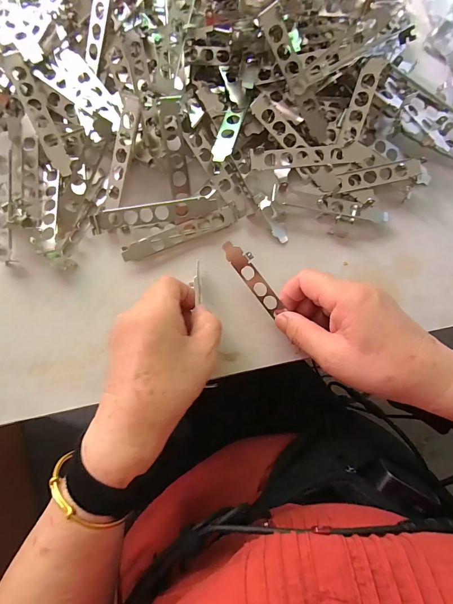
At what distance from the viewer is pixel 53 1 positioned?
11.83 inches

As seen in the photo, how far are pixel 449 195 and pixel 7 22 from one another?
1.567 ft

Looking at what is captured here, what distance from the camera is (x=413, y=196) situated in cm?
33.6

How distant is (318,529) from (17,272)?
13.22 inches

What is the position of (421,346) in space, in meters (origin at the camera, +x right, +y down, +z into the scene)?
(0.136, 0.031, 0.219)

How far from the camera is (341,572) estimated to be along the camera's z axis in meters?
0.174

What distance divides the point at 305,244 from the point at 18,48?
328 mm

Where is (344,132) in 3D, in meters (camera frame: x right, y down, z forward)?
(0.118, -0.170, 0.314)

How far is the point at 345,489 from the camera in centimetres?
29.3

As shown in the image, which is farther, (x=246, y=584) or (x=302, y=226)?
(x=302, y=226)

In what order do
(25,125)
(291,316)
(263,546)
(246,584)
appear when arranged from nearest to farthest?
(246,584), (263,546), (291,316), (25,125)

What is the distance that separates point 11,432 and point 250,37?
2.819 ft

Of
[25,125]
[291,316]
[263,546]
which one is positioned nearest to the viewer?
[263,546]

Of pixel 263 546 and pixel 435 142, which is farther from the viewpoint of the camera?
pixel 435 142

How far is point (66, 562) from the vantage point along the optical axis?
0.702ft

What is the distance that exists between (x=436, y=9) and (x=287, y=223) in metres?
0.305

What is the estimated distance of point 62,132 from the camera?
1.023ft

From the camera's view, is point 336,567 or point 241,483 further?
point 241,483

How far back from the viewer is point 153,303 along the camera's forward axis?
228mm

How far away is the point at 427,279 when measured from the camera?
325 millimetres

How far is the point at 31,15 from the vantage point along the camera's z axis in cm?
30.6

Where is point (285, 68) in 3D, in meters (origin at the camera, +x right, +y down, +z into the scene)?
(0.055, -0.216, 0.291)

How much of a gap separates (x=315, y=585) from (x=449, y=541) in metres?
0.098
